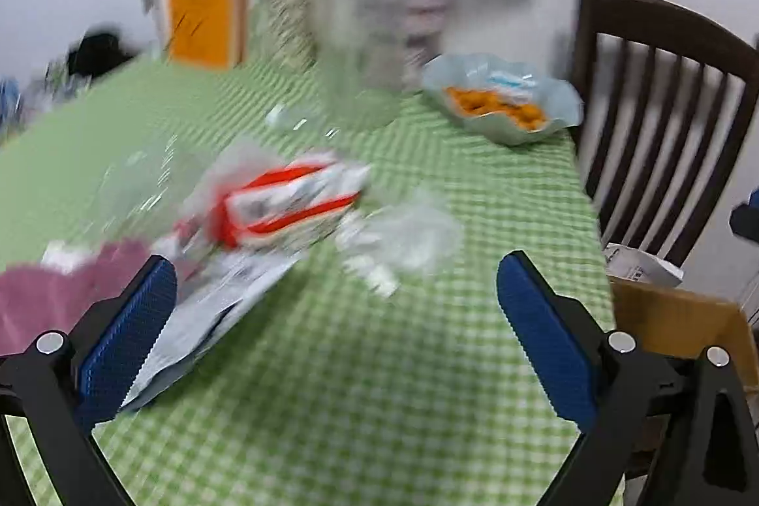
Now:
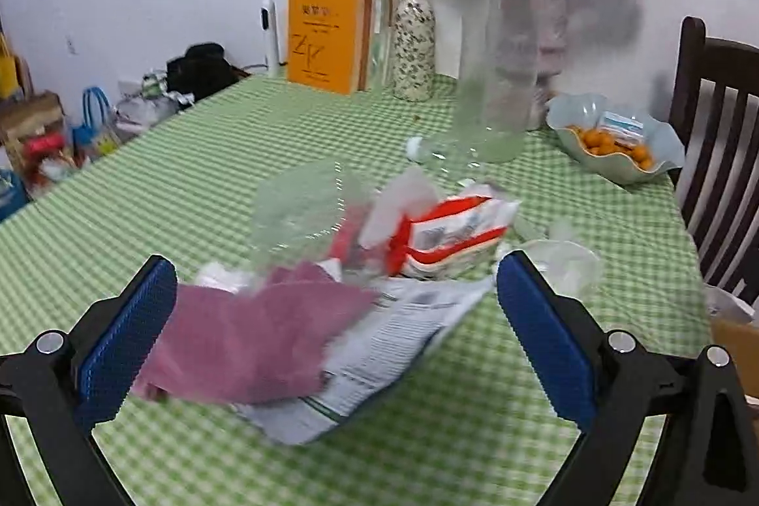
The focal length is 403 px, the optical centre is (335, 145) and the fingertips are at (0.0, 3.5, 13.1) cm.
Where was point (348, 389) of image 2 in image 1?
[152, 364]
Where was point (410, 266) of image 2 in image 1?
[240, 240]
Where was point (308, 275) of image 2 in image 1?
[131, 251]
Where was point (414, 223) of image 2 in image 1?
[233, 194]
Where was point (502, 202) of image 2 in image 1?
[349, 168]
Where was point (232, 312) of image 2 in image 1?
[59, 291]
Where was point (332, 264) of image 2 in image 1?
[170, 240]
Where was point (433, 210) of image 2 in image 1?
[255, 180]
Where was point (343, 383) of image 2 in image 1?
[151, 359]
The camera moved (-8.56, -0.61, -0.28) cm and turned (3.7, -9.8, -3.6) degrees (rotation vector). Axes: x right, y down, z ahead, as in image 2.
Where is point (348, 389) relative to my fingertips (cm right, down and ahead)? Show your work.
In image 1: (152, 364)
Lens distortion: too large to triangulate
Estimated depth ≈ 19.8 cm
Right of the camera ≈ 0.8 cm
Down from the camera ≈ 13.8 cm
Offset = (right, down, depth) - fingertips = (0.8, 13.8, 19.8) - (0.0, 3.5, 13.1) = (0.8, 10.3, 6.7) cm
Would closing now pinch that exact spot? no
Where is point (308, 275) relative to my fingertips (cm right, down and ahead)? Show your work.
In image 1: (131, 251)
Lens distortion: too large to triangulate
Estimated depth ≈ 27.4 cm
Right of the camera ≈ -1.9 cm
Down from the camera ≈ 9.2 cm
Offset = (right, down, depth) - fingertips = (-1.9, 9.2, 27.4) - (0.0, 3.5, 13.1) = (-1.9, 5.7, 14.3) cm
Would closing now pinch that exact spot? no
